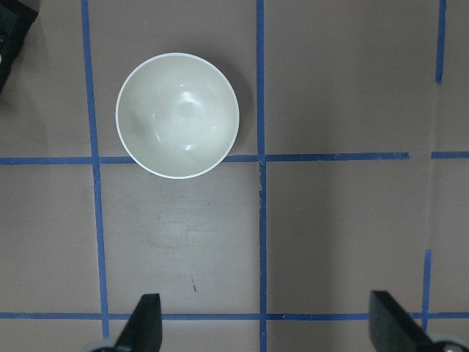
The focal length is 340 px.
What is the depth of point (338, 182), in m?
0.499
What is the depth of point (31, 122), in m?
0.485
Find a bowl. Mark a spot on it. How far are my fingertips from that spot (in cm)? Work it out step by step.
Where the fingertips would meet: at (262, 299), depth ≈ 16.0 cm
Bowl: at (178, 110), depth ≈ 48.3 cm
Forward = object depth - fingertip depth = 48.3 - 16.0 = 32.3 cm
Right of the fingertips ≈ -9.5 cm
Down from the fingertips ≈ -15.3 cm
Straight-line distance = sqrt(forward^2 + right^2 + down^2) = sqrt(32.3^2 + (-9.5)^2 + (-15.3)^2) = 37.0 cm
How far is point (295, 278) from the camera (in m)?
0.516
